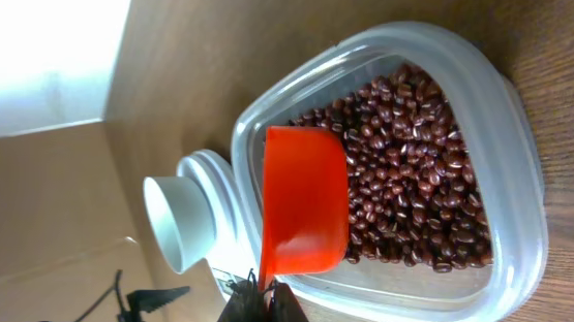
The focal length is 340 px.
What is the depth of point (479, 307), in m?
0.110
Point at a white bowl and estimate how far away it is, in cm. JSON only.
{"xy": [181, 219], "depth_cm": 35.9}
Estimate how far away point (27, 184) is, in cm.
102.3
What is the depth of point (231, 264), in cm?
41.0
